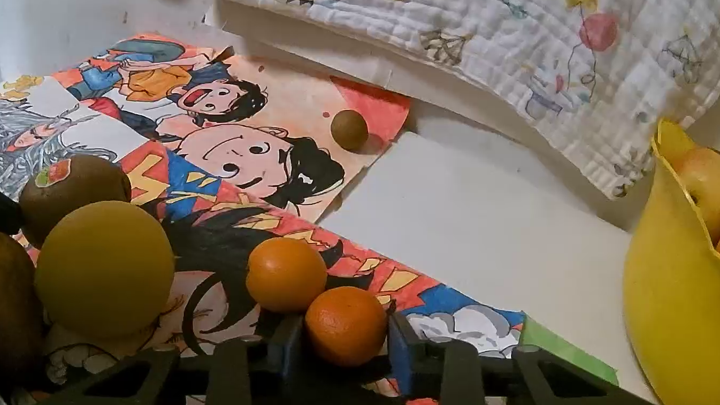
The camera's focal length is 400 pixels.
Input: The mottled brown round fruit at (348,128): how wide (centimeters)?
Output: 3.0cm
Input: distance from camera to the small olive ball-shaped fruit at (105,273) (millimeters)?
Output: 131mm
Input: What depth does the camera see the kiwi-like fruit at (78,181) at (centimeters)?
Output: 15.6cm
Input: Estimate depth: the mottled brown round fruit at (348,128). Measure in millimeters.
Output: 284mm
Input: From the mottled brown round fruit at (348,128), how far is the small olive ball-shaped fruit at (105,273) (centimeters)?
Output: 20.0cm
